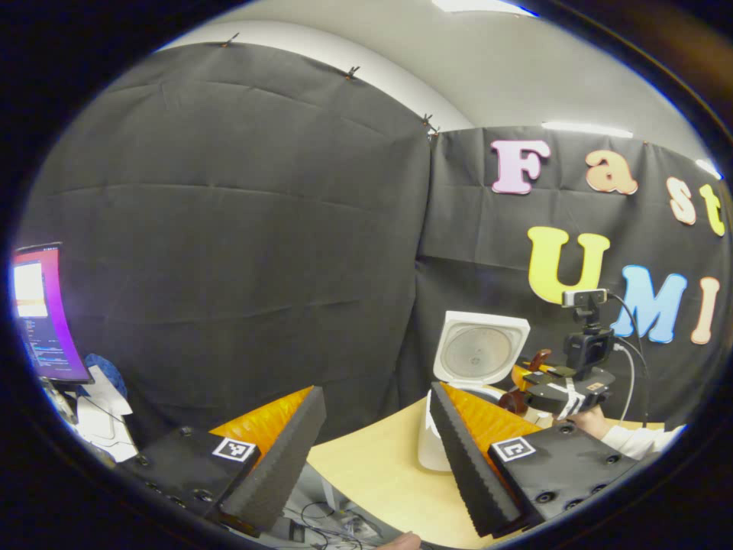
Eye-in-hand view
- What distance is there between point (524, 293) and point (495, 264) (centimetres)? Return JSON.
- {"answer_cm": 20.0}
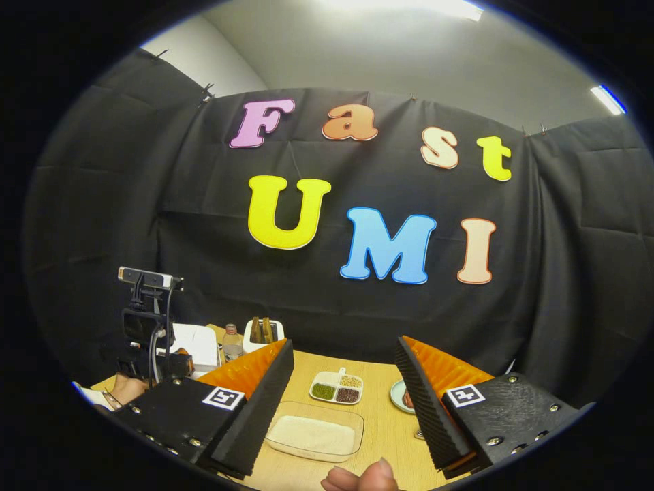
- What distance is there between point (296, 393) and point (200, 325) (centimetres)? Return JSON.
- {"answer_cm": 60.7}
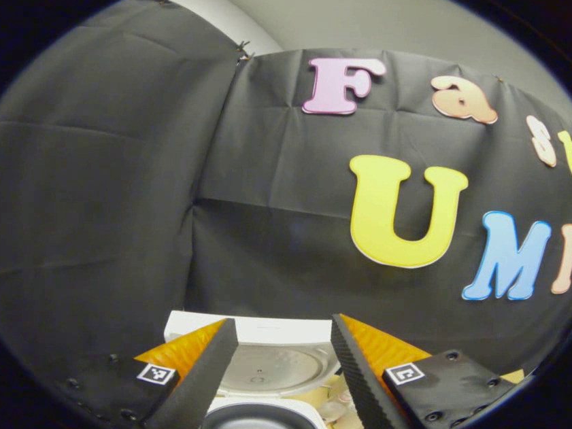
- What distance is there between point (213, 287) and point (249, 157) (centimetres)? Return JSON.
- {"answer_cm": 56.1}
